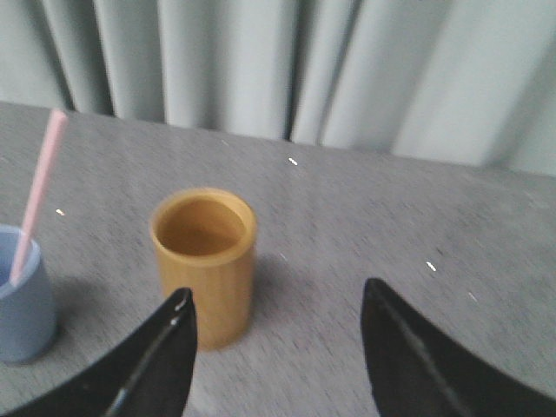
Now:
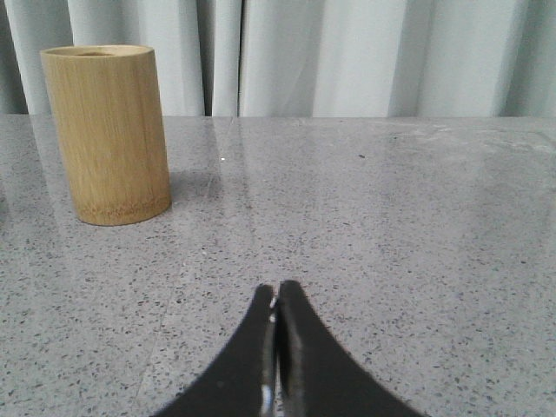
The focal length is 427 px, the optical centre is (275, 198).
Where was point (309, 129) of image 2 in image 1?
[390, 184]
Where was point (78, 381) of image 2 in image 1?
out of view
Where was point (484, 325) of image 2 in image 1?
out of view
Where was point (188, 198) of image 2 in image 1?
[264, 310]
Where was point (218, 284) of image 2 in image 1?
out of view
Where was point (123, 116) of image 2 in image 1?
[220, 293]
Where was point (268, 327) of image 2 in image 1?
on the gripper
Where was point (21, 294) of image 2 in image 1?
out of view
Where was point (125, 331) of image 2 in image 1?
out of view
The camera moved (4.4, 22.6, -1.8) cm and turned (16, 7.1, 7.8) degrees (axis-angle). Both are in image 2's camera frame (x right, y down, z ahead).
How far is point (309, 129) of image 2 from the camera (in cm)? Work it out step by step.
Same point in image 1: (390, 184)
Lens distortion: small
With the camera's turn undone = (390, 184) rotated by (-16, -7.1, -7.8) degrees = (342, 292)
Disparity in y = 292 − 129 = 163 px
Pixels from centre = 292 − 198 = 94 px
Depth = (focal length × move down − pixels from centre × move ahead) / disparity = (427 × 22.6 − 94 × (-1.8)) / 163 = (9650.2 − (-169.2)) / 163 = 9819.4 / 163 = 60.2 cm
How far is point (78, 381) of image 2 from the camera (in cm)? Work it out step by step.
Same point in image 1: out of view, so can't triangulate
Depth ≈ 20.2 cm
